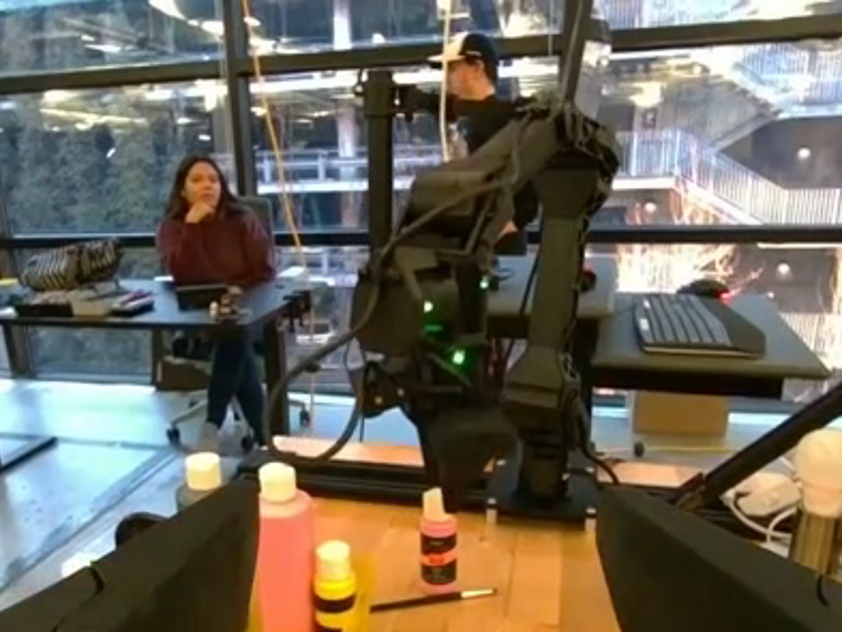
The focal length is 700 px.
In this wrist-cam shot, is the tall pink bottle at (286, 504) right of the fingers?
no
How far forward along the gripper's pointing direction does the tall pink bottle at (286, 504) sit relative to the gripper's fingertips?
383 millimetres
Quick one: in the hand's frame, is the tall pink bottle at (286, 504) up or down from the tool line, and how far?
down 212 millimetres
